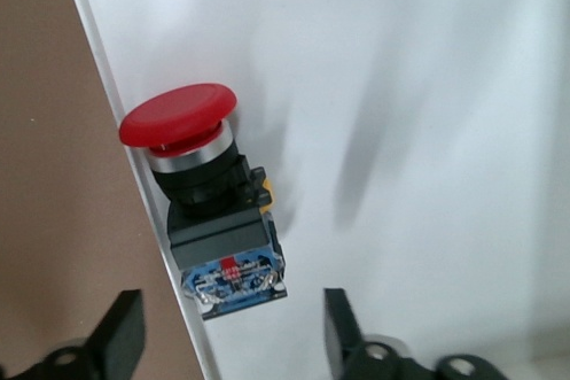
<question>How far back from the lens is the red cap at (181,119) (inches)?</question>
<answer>5.6 in</answer>
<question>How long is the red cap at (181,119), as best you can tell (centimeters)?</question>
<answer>4.1 cm</answer>
